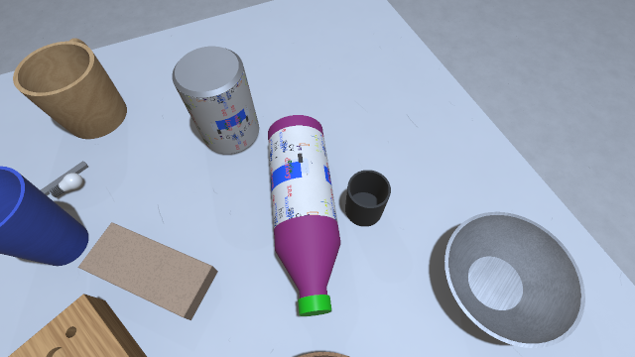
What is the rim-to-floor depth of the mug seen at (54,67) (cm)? 8.3 cm
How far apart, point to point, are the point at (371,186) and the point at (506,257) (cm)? 15.8 cm
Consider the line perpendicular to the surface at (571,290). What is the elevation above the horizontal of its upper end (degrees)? 30°
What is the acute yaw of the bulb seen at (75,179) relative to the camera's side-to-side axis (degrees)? 41°
